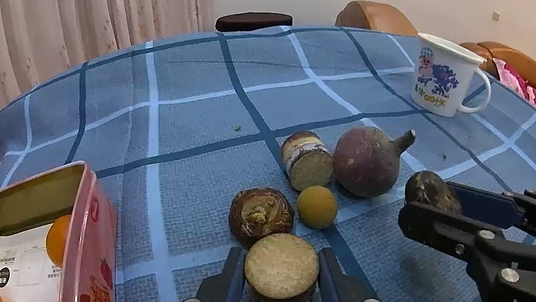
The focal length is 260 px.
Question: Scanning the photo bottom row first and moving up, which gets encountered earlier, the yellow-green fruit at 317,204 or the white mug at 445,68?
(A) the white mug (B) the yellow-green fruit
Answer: B

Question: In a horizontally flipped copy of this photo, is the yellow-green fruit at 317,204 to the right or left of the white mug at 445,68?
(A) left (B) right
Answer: B

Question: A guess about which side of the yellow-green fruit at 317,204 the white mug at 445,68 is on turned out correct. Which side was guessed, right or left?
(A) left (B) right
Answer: B

